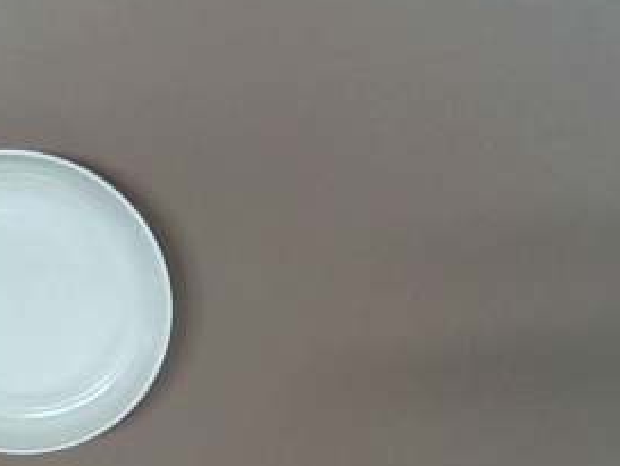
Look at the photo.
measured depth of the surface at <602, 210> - 593 mm
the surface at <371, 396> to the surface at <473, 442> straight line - 79 mm
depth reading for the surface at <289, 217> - 569 mm
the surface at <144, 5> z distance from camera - 533 mm
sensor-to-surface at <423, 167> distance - 574 mm
